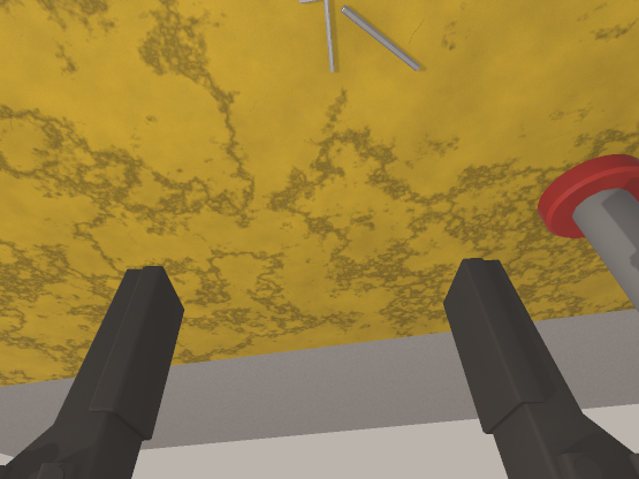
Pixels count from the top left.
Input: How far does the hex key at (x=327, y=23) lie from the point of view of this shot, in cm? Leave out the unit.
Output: 22.4
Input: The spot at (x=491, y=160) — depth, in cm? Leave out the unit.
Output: 31.8
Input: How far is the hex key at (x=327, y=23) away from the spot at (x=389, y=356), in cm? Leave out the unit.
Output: 270.9
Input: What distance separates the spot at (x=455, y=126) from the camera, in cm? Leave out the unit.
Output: 29.0
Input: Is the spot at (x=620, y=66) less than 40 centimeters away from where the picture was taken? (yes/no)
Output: yes
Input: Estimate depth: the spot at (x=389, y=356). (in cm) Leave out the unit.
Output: 270.1
